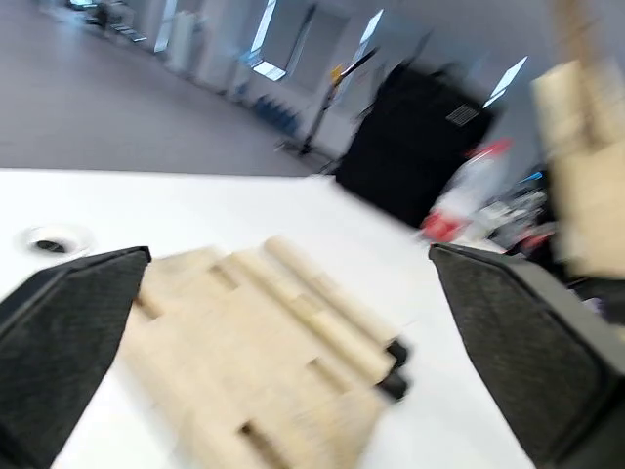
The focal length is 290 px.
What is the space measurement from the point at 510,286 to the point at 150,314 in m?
0.251

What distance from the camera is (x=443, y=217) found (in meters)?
0.796

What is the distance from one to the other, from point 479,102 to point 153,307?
922 mm

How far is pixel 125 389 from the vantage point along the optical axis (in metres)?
0.201

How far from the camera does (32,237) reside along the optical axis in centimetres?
27.1

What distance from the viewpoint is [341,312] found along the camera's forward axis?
37.2cm

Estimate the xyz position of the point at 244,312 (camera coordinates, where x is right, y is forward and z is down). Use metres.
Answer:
(-0.063, 0.282, 0.062)

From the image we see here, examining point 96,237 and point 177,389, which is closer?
point 177,389

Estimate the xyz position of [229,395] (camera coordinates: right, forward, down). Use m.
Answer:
(-0.057, 0.209, 0.105)

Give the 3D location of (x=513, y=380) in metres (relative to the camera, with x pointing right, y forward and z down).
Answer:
(0.042, 0.062, 0.028)

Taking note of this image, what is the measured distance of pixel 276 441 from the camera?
0.197 metres

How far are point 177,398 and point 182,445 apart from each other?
0.091ft

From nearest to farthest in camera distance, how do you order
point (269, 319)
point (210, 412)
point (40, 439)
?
point (40, 439) < point (210, 412) < point (269, 319)

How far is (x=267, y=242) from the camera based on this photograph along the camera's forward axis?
44.6 cm

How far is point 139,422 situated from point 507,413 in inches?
8.26

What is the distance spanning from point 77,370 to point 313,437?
18.8 cm

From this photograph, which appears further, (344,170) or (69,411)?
(344,170)

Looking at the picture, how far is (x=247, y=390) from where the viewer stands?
21.9 centimetres

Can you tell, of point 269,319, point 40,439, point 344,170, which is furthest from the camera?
point 344,170

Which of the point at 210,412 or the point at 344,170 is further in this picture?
the point at 344,170

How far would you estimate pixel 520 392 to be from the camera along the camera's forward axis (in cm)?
6.0

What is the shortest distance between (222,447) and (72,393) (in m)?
0.145

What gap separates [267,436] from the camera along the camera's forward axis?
0.197 meters
